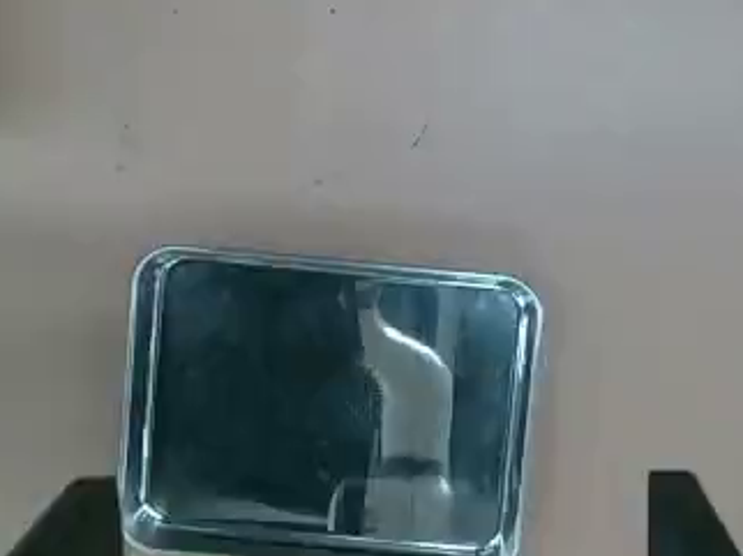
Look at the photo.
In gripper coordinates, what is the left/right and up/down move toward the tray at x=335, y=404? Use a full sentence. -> Aligning the claw with the tray at x=335, y=404 in the gripper's own frame takes 2 inches left and 6 inches down.
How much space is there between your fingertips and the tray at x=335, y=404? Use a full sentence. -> The separation between the fingertips and the tray at x=335, y=404 measures 18 inches.
